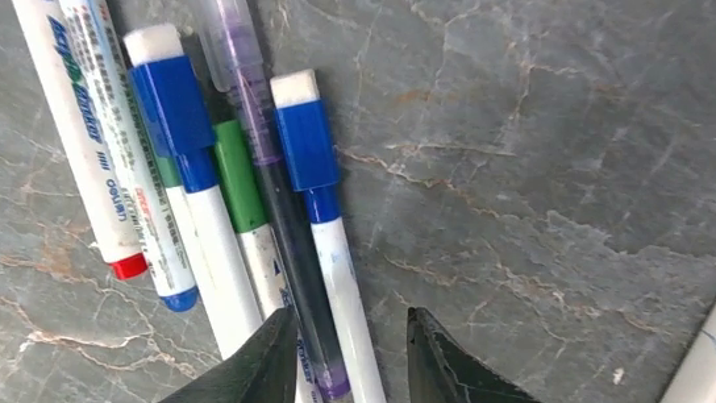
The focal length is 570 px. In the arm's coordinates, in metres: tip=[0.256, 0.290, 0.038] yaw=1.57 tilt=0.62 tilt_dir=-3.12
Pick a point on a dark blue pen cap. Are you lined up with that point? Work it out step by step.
Dark blue pen cap: pixel (302, 115)
Spot straight below the gripper: (354, 293)
Error right in the picture ~ -0.014 m
Error up in the picture ~ 0.052 m
Picture right, in the arm's axes = (cos(yaw), sin(yaw)) = (cos(1.57), sin(1.57)) = (0.001, 1.000)
Picture up, in the arm's axes = (-sin(yaw), cos(yaw)) = (-1.000, 0.001)
Move = error right * picture right + error up * picture up = -0.014 * (0.001, 1.000) + 0.052 * (-1.000, 0.001) = (-0.052, -0.014) m
New position = tip + move = (0.256, 0.290) + (-0.052, -0.014) = (0.204, 0.276) m
Length of the move = sqrt((-0.052)**2 + (-0.014)**2) = 0.054 m
Lined up (within 0.02 m)? 0.054 >= 0.02, so no
